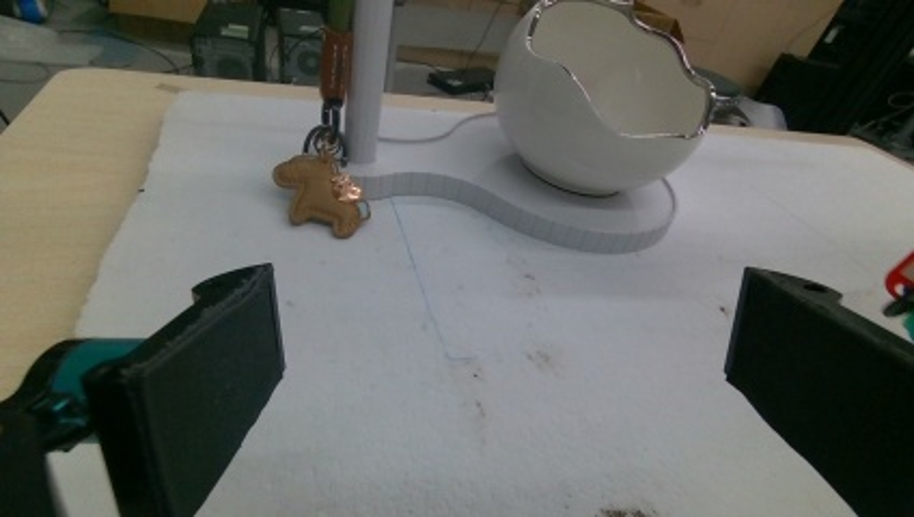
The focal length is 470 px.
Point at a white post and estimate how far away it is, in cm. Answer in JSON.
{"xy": [367, 65], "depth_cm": 24.7}
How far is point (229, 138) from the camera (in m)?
0.299
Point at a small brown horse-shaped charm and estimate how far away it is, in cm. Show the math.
Pixel: (328, 201)
Endpoints: (290, 212), (352, 181)
Apparent span = √((352 - 290)² + (212 - 181)²) = 69 px
Real span ≈ 3.8 cm
Distance = focal length × real span / apparent span = 470 × 3.8 / 69 = 25.9 cm
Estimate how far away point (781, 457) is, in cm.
19.3
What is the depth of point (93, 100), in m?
0.341
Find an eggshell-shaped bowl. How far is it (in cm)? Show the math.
Pixel: (589, 123)
Endpoints: (516, 29), (674, 167)
Apparent span = √((674 - 516)² + (167 - 29)²) = 210 px
Real span ≈ 12.2 cm
Distance = focal length × real span / apparent span = 470 × 12.2 / 210 = 27.3 cm
